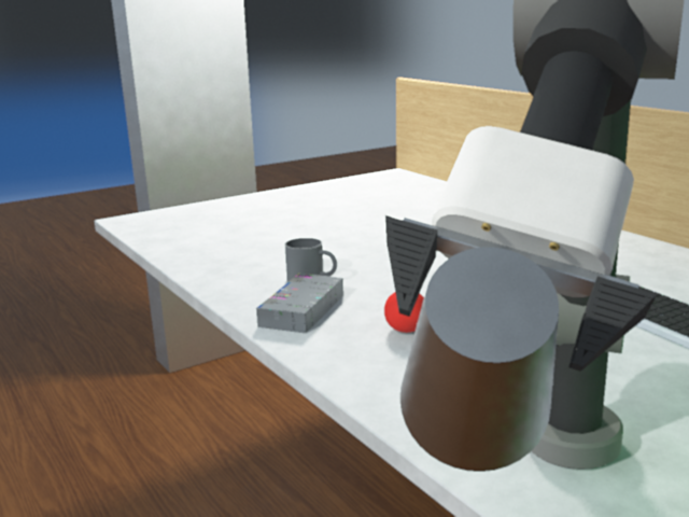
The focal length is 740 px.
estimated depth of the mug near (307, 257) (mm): 1432
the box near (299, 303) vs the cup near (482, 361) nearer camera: cup
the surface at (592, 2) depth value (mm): 423
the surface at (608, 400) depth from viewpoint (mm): 1002
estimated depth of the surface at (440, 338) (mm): 293
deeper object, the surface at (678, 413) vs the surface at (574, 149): surface at (678, 413)
